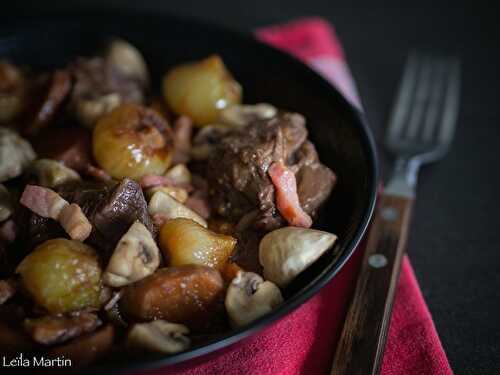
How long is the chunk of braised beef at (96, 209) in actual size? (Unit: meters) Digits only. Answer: 0.051
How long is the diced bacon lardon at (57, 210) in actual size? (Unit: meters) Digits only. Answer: 0.031
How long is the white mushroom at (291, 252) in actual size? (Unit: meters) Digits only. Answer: 0.030
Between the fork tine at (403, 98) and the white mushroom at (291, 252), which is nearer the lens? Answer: white mushroom
